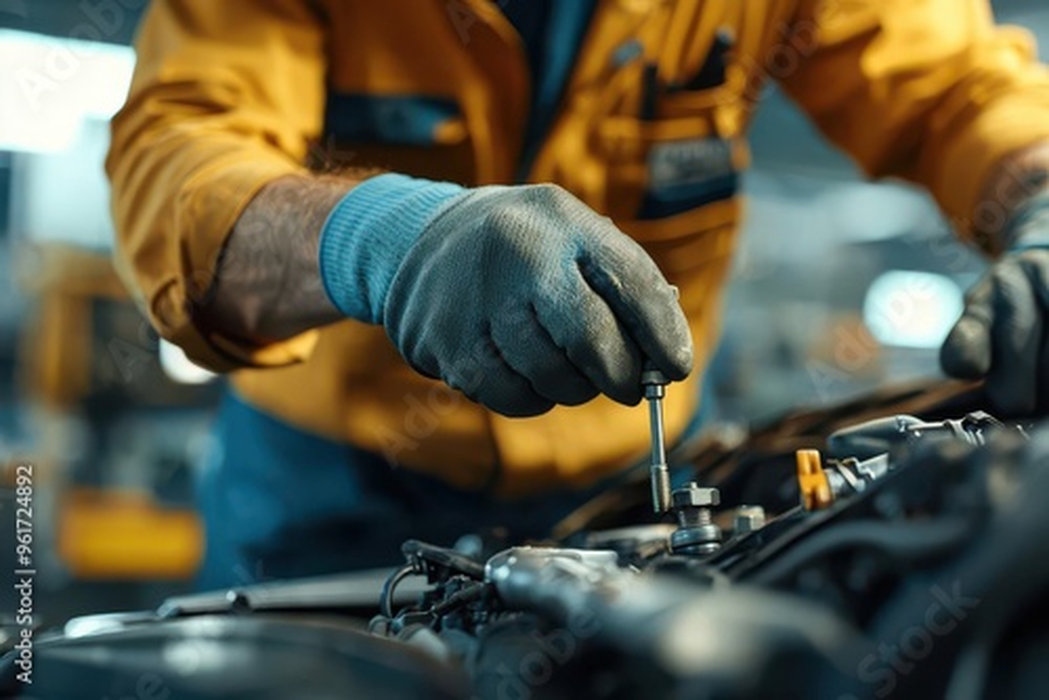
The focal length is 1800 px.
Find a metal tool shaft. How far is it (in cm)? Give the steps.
Pixel: (657, 436)
Edge pixels: (651, 365), (661, 512)
Size in pixels = sqrt((661 - 651)^2 + (512 - 365)^2) = 147 px
Real size ≈ 6.9 cm
Depth = focal length * real size / size in pixels = 1800 * 6.9 / 147 = 84.5 cm
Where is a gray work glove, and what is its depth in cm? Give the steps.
Pixel: (506, 290)
Edge pixels: (326, 231), (691, 353)
Size in pixels = sqrt((691 - 326)^2 + (353 - 231)^2) = 385 px
Real size ≈ 18.3 cm
Depth = focal length * real size / size in pixels = 1800 * 18.3 / 385 = 85.6 cm
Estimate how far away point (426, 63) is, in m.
1.15
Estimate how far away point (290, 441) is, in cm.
124.0
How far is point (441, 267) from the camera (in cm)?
86.7
